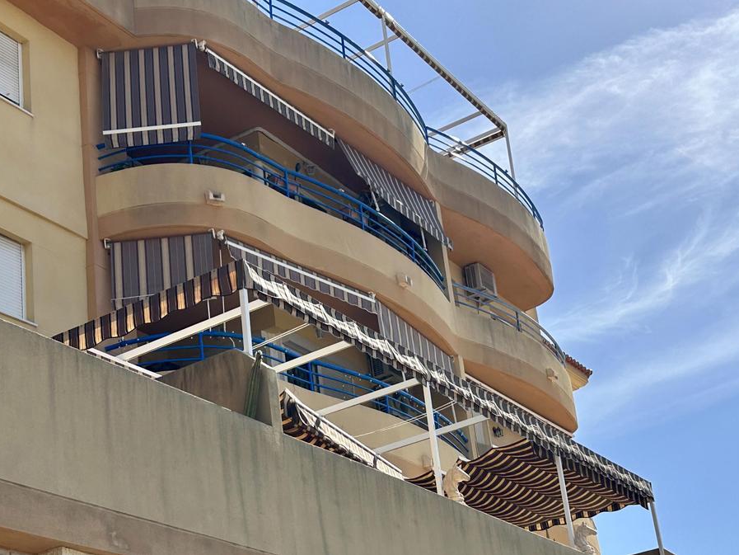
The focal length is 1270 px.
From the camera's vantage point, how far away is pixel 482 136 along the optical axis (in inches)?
1051

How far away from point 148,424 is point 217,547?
37.9 inches

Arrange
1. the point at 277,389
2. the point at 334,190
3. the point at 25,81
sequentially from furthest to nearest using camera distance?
the point at 334,190 → the point at 25,81 → the point at 277,389

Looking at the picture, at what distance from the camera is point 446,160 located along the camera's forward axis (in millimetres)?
23702

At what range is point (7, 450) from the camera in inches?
282

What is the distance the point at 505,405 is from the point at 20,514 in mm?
8617

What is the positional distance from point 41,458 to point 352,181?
47.4 feet

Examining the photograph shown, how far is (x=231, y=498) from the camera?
28.8ft

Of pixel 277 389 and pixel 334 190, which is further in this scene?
pixel 334 190

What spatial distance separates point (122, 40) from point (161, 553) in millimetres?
10659

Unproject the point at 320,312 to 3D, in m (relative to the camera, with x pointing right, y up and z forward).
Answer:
(-0.48, -0.34, 12.33)

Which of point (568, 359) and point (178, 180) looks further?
point (568, 359)

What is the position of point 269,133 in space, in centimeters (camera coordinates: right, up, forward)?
(-156, 226, 1988)

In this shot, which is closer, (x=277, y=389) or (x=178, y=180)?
(x=277, y=389)

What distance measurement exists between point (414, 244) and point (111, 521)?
14534 mm

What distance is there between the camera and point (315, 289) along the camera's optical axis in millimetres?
17468

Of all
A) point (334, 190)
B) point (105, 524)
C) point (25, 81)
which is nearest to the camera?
point (105, 524)

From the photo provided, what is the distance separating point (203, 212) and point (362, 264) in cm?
324

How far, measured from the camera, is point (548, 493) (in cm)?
1810

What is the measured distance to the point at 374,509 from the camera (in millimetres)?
10285

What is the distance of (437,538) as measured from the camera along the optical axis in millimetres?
11073

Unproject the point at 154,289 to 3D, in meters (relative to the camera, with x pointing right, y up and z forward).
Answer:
(-2.76, -0.16, 16.36)

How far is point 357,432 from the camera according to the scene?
17982 mm
